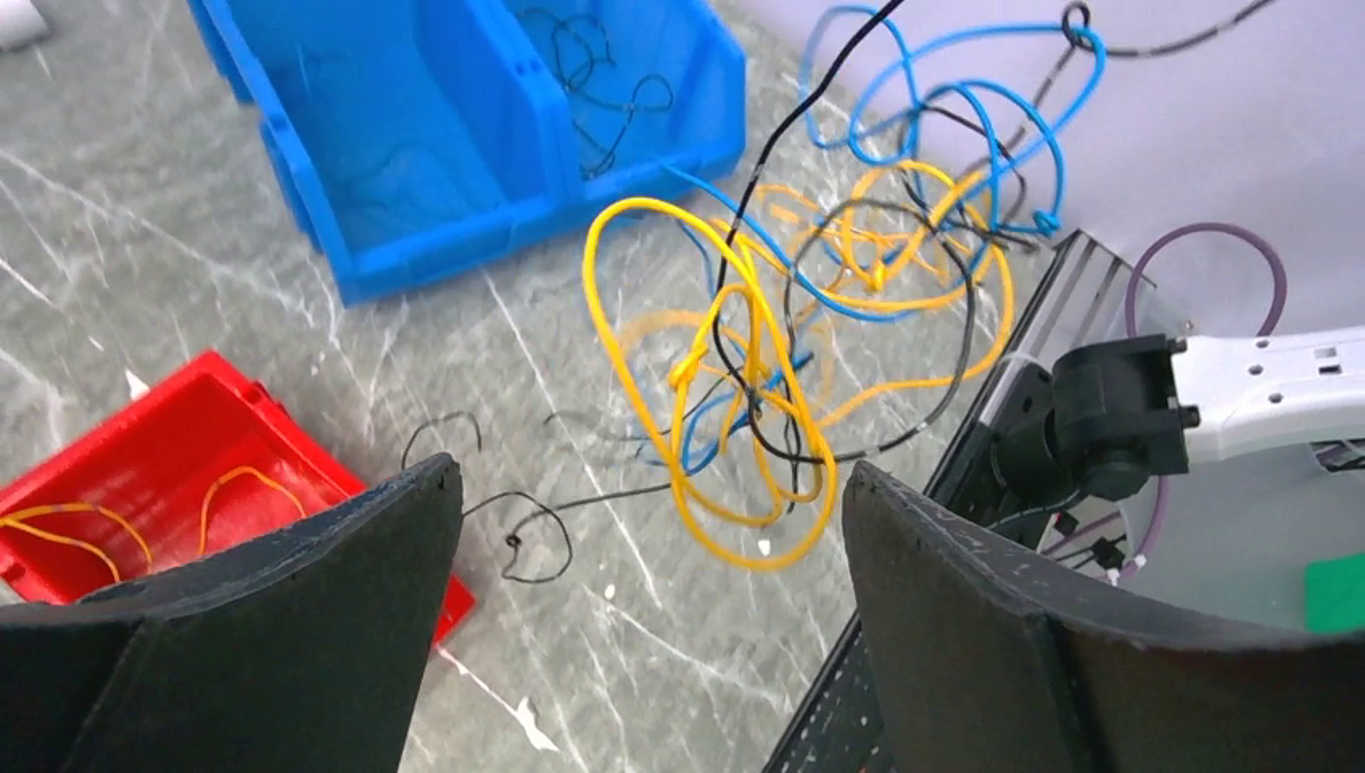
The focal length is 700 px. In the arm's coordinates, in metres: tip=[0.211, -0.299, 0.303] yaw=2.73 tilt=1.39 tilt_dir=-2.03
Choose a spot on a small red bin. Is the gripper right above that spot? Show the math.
Small red bin: at (206, 427)
Where the gripper would land: (533, 651)
Error right in the image ~ -0.185 m
Error up in the image ~ 0.097 m
Image right, in the arm's axes = (cos(yaw), sin(yaw)) = (cos(2.73), sin(2.73)) = (-0.916, 0.400)
Image up, in the arm's axes = (-sin(yaw), cos(yaw)) = (-0.400, -0.916)
Move = error right * image right + error up * image up = -0.185 * (-0.916, 0.400) + 0.097 * (-0.400, -0.916) = (0.131, -0.163) m
New position = tip + move = (0.211, -0.299) + (0.131, -0.163) = (0.342, -0.462) m
Distance to move = sqrt(0.131**2 + (-0.163)**2) = 0.209 m
Lined up (within 0.02 m)? 0.209 >= 0.02, so no
